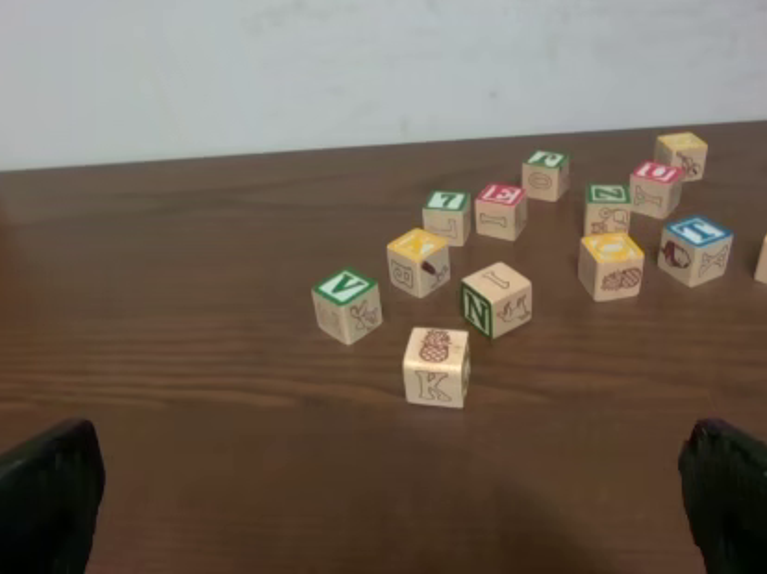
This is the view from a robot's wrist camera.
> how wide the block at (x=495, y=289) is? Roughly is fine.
Around 4 cm, I'd say.
